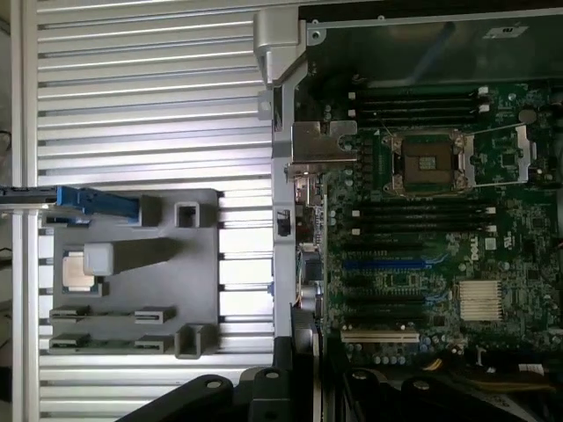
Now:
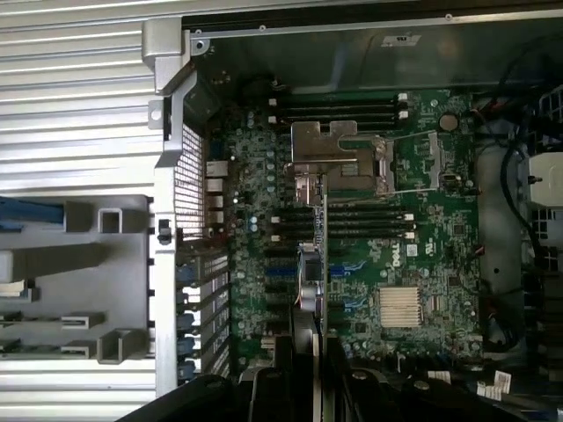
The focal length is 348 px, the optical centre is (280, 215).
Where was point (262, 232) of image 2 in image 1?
[339, 226]
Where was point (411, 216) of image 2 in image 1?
[493, 210]
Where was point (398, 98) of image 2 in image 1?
[478, 91]
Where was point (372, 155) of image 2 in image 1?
[450, 149]
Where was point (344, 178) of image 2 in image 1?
[421, 172]
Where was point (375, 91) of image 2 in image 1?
[452, 86]
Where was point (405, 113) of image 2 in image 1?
[487, 107]
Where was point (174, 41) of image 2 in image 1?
[290, 31]
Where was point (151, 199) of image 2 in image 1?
[221, 193]
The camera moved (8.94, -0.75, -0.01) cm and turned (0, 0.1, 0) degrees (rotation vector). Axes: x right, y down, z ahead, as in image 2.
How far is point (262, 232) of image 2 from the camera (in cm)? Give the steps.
Same point in image 1: (339, 226)
Lens distortion: small
Without the rotation = (339, 226) rotated by (0, -0.1, 0) degrees = (338, 226)
Disparity in x = 338 − 262 = 76 px
Pixels from centre = 338 − 280 = 58 px
Depth = (focal length × move right − pixels from centre × move ahead) / disparity = (348 × 8.94 − 58 × (-0.01)) / 76 = (3111.12 − (-0.58)) / 76 = 3111.7 / 76 = 40.9 cm
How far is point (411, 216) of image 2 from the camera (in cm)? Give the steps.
Same point in image 1: (493, 210)
Lens distortion: small
Without the rotation = (493, 210) rotated by (0, -0.1, 0) degrees = (492, 210)
Disparity in x = 492 − 411 = 81 px
Pixels from centre = 492 − 280 = 212 px
Depth = (focal length × move right − pixels from centre × move ahead) / disparity = (348 × 8.94 − 212 × (-0.01)) / 81 = (3111.12 − (-2.12)) / 81 = 3113.24 / 81 = 38.4 cm
